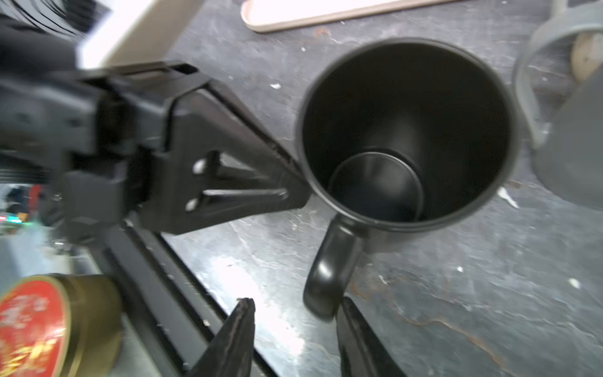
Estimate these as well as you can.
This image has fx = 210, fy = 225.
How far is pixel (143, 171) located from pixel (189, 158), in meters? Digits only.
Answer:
0.021
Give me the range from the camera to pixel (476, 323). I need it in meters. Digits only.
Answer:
0.130
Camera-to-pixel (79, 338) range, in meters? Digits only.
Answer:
0.153
